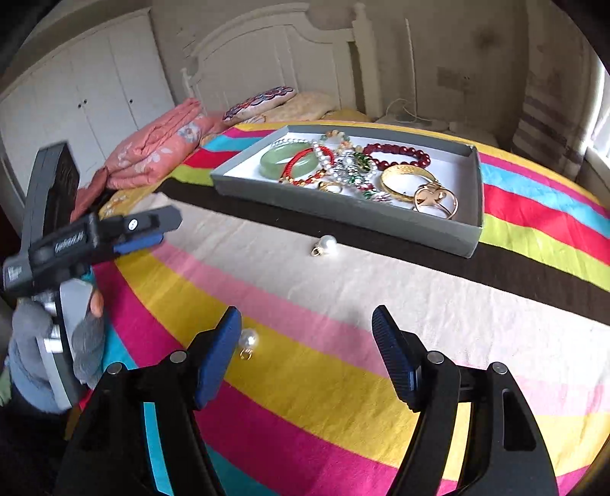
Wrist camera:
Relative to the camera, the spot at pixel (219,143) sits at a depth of 46 cm.
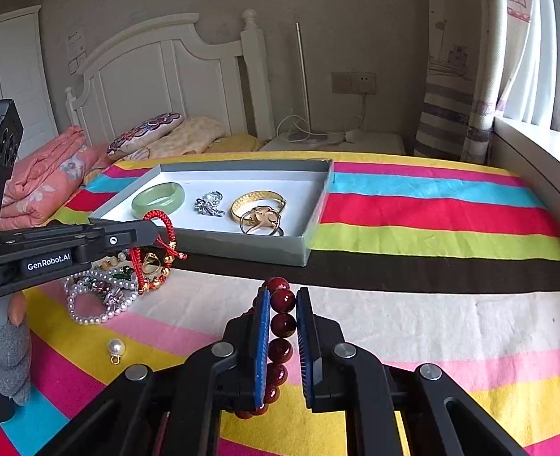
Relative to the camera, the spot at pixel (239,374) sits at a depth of 7 cm.
